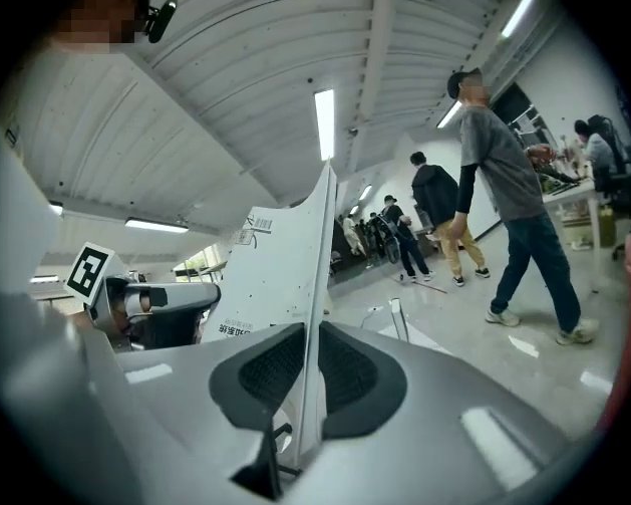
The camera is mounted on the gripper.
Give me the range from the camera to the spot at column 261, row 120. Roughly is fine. 145 cm
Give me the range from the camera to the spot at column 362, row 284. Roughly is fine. 335 cm
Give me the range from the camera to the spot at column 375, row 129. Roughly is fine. 230 cm
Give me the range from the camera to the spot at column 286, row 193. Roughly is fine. 361 cm
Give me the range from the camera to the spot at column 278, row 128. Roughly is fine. 167 cm
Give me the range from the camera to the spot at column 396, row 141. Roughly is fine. 286 cm
